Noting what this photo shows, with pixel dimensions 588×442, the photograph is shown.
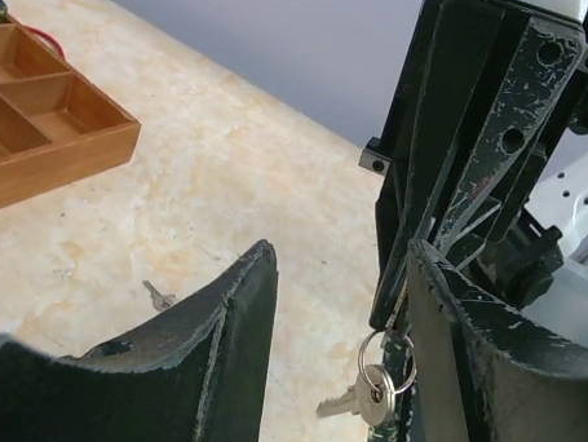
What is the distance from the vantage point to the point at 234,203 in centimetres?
54.0

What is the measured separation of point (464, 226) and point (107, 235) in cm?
32.7

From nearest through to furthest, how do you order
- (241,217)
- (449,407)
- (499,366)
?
(499,366), (449,407), (241,217)

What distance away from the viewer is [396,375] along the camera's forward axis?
0.483m

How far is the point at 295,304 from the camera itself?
1.558ft

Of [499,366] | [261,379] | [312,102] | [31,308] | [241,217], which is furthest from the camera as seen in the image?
[312,102]

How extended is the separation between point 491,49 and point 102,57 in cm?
57.1

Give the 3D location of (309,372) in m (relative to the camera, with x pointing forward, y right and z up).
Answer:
(0.426, 0.014, -0.125)

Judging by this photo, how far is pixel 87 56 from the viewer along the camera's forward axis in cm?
61.7

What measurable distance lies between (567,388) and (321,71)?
0.754m

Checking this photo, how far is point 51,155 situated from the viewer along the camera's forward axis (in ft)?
1.363

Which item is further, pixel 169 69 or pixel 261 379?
pixel 169 69

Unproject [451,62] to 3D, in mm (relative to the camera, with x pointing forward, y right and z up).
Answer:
(174, 57, 57)

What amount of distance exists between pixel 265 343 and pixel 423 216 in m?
0.075

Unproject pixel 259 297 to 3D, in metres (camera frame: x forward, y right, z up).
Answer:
(0.123, -0.008, -0.018)

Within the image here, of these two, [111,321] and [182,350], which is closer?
[182,350]

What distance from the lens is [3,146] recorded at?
0.453 m

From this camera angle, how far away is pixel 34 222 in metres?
0.417

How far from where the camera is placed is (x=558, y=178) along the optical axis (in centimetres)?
46.2

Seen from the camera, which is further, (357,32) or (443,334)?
(357,32)

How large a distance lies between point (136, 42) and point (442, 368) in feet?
2.295

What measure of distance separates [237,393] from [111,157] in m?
0.426

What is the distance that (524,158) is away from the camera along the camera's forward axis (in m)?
0.199
